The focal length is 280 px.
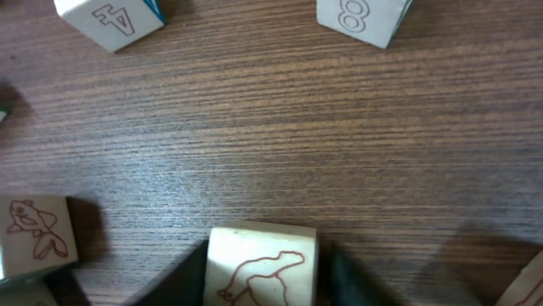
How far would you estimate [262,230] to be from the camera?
0.263 feet

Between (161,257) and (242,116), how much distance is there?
2.67 inches

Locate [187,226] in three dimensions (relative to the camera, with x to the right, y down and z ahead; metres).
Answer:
(-0.034, 0.031, 0.115)

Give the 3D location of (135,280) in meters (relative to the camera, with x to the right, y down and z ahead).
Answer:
(-0.056, 0.054, 0.114)

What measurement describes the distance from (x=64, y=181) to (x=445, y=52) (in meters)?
0.176

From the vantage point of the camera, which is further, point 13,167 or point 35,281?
point 13,167

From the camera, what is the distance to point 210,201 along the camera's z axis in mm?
115

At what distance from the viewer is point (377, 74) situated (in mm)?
112

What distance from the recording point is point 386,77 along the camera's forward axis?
111mm

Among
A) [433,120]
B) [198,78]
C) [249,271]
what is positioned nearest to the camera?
[249,271]

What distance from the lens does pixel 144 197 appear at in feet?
0.395

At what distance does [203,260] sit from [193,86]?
7.7 cm

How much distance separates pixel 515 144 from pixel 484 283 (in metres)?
0.050

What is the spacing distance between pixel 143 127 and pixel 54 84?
5.9cm

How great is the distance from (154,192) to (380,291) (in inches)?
3.79

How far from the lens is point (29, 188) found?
0.132 meters

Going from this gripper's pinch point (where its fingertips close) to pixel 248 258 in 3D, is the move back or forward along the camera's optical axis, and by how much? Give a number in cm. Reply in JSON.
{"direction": "back", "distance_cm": 1.8}

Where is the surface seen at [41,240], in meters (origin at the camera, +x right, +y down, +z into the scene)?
(-0.089, 0.034, 0.107)

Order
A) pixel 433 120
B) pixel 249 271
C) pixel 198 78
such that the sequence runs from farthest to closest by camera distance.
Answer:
pixel 198 78, pixel 433 120, pixel 249 271

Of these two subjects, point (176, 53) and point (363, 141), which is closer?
point (363, 141)

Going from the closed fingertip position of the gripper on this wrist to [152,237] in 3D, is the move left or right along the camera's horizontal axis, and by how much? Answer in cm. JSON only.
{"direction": "left", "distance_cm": 4.9}

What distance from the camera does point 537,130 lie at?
0.098 m

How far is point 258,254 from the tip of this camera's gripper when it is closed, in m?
0.020

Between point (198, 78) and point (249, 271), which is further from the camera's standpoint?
point (198, 78)

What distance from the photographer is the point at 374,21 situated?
9.9 centimetres

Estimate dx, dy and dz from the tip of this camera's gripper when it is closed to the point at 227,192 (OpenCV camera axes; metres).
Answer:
(-0.017, -0.018, 0.019)

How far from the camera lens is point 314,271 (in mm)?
74
